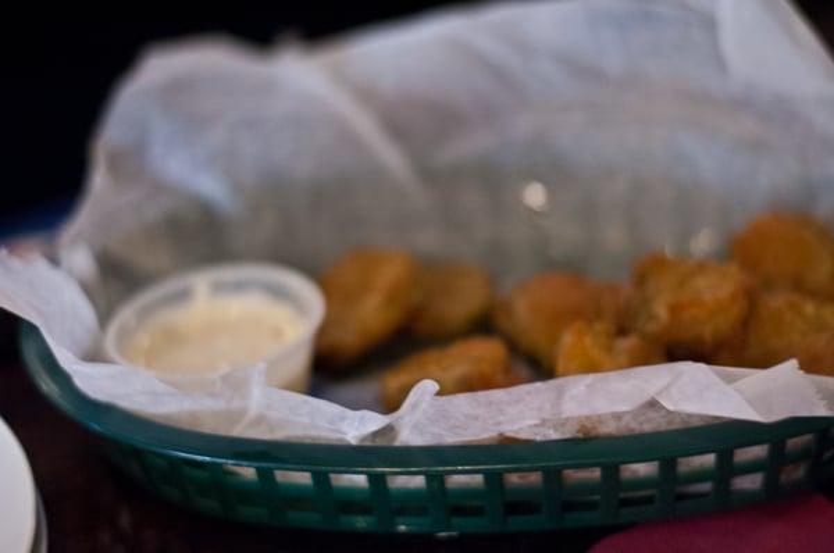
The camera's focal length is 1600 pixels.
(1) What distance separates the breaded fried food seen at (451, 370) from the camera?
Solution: 44.2 centimetres, roughly.
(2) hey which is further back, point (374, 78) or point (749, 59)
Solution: Point (374, 78) is further.
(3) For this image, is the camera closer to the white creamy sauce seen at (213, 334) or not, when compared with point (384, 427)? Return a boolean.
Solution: false
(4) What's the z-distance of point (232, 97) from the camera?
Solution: It's about 54.2 centimetres away.
